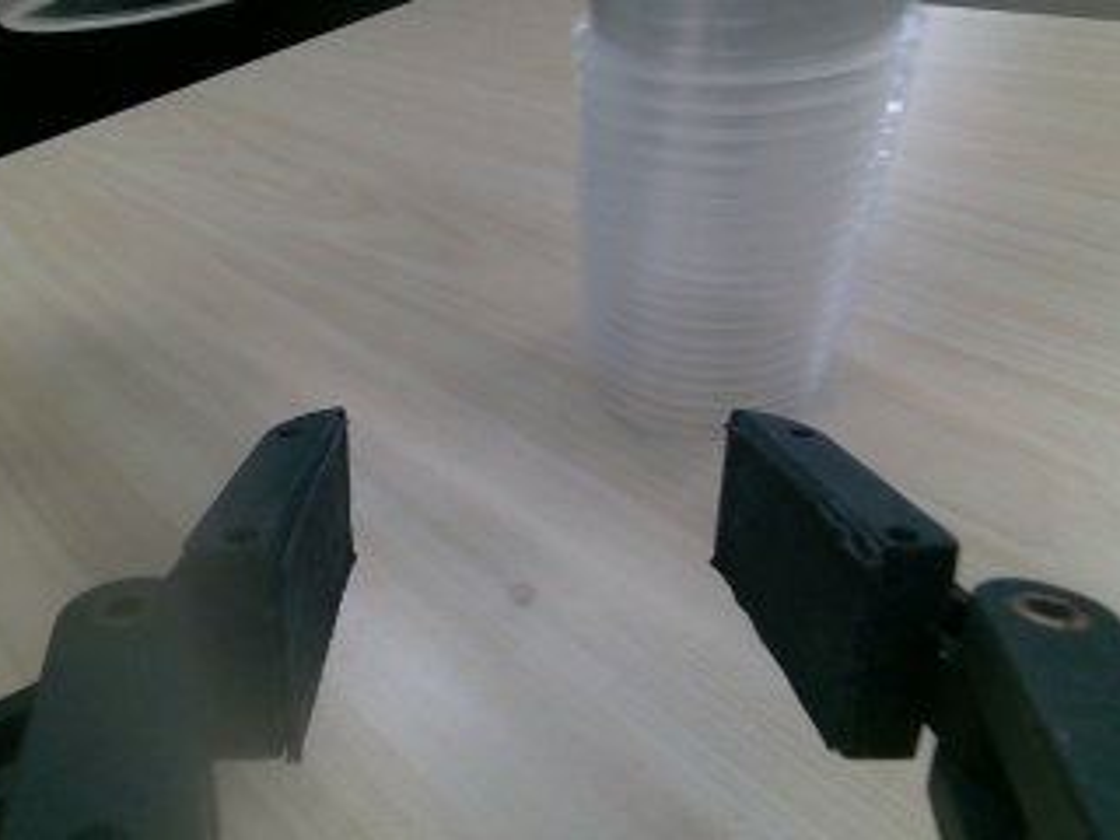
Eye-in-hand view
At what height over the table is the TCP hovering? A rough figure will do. Roughly 6 centimetres
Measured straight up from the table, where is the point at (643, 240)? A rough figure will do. Roughly 5 centimetres
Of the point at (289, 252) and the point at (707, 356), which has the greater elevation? The point at (707, 356)
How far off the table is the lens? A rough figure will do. Roughly 14 centimetres
